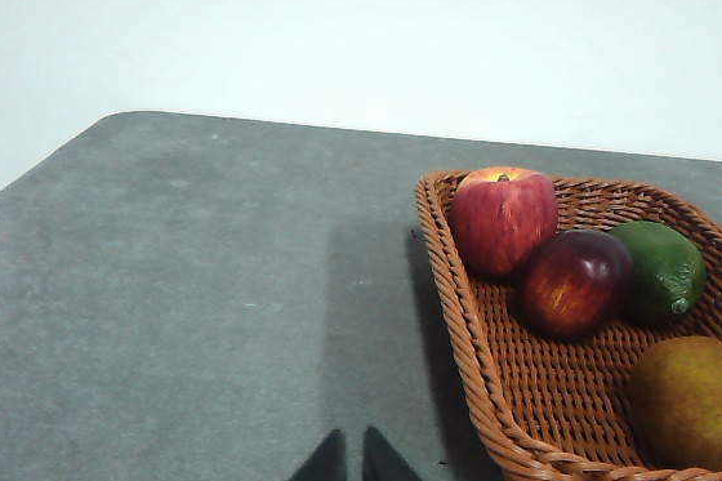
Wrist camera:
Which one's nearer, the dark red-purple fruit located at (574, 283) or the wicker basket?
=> The wicker basket
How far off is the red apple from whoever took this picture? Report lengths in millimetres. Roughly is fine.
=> 362 mm
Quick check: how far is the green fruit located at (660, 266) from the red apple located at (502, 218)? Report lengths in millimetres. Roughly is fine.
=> 94 mm
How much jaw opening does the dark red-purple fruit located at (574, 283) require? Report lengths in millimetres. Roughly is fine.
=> 56 mm
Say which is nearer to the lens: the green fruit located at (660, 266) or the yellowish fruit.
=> The yellowish fruit
